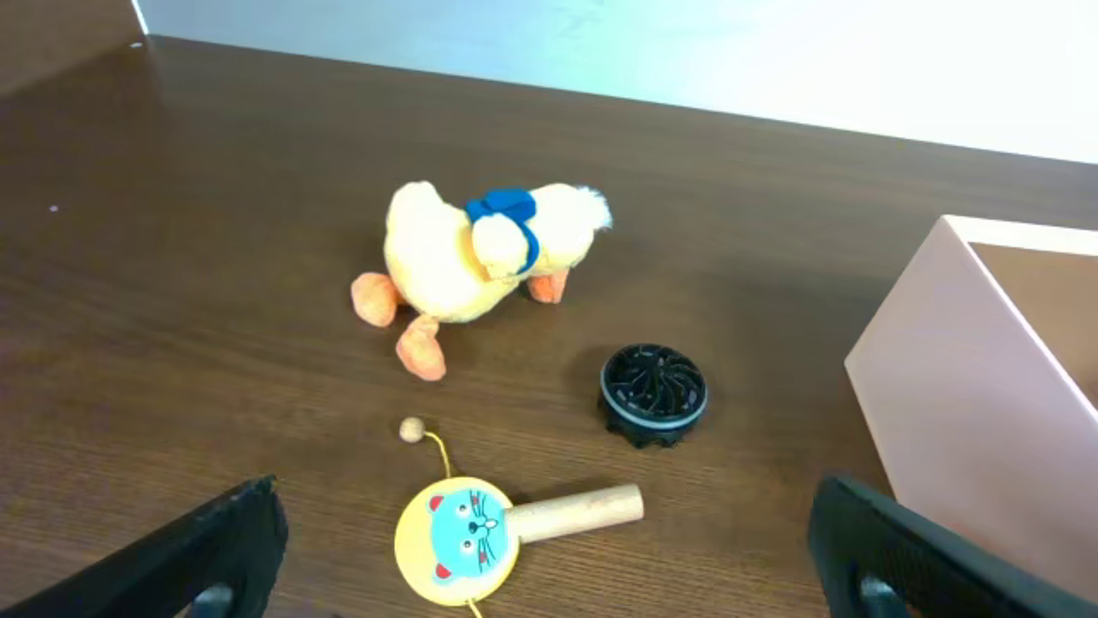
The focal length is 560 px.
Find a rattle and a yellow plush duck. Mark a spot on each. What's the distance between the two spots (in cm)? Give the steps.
Rattle: pixel (464, 529), depth ≈ 22.1 cm
Yellow plush duck: pixel (464, 254), depth ≈ 28.0 cm
Offset in the image plane ≈ 11.5 cm
Depth offset = 28.0 - 22.1 = 5.9 cm
Total distance = √(offset in the image plane² + depth offset²) = √(11.5² + 5.9²) = 12.9 cm
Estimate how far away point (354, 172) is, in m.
0.436
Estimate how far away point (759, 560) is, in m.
0.234
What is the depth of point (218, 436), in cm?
25.6
